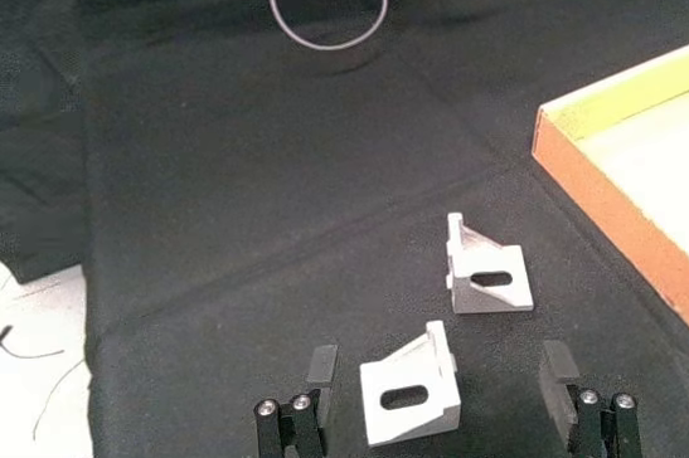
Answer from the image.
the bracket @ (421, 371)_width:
3.6 cm
